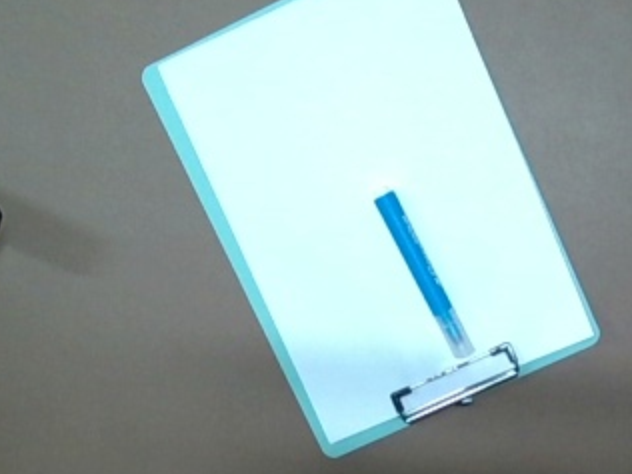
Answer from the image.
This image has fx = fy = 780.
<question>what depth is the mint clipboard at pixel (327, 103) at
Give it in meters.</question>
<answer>Approximately 0.540 meters.</answer>
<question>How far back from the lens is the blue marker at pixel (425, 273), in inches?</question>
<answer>Estimated at 21.5 inches.</answer>
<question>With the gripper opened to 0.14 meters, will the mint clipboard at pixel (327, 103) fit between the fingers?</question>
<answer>No</answer>
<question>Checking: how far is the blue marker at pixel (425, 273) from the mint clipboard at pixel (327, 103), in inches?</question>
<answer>roughly 5.4 inches</answer>
